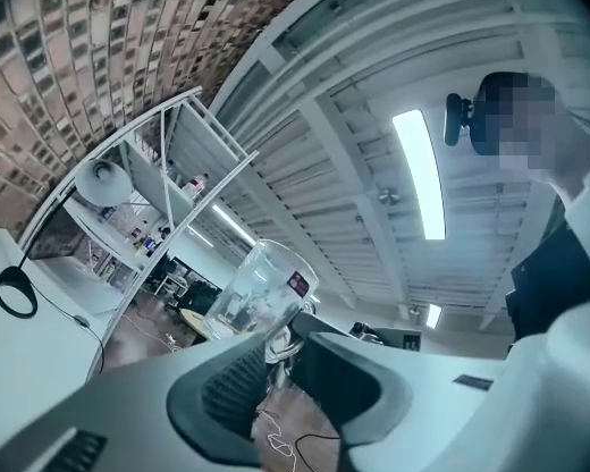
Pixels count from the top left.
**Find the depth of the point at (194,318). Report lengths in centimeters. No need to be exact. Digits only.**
176

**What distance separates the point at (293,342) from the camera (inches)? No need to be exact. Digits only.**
7

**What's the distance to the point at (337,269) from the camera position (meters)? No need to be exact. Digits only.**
4.38

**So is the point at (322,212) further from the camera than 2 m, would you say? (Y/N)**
Y

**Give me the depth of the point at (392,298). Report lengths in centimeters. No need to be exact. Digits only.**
411

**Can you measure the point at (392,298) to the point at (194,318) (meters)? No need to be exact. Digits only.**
4.52

